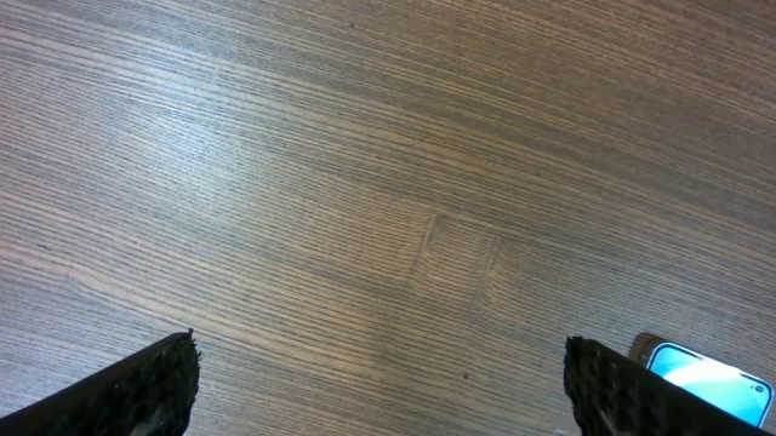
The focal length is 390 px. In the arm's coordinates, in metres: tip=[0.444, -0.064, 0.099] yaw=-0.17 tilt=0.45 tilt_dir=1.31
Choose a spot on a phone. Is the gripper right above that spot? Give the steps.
Phone: pixel (740, 393)
Spot straight below the gripper: (376, 282)
Gap right in the image ≈ 0.197 m
Gap up in the image ≈ -0.058 m
Image right, in the arm's axes = (cos(yaw), sin(yaw)) = (cos(-0.17), sin(-0.17)) = (0.986, -0.169)
Image up, in the arm's axes = (-sin(yaw), cos(yaw)) = (0.169, 0.986)
Move = gap right × image right + gap up × image up = 0.197 × (0.986, -0.169) + (-0.058) × (0.169, 0.986) = (0.184, -0.090) m
New position = tip + move = (0.444, -0.064) + (0.184, -0.090) = (0.628, -0.154) m
Distance to move = √(0.184² + (-0.090)²) = 0.205 m
Lined up (within 0.02 m)? 0.205 ≥ 0.02, so no
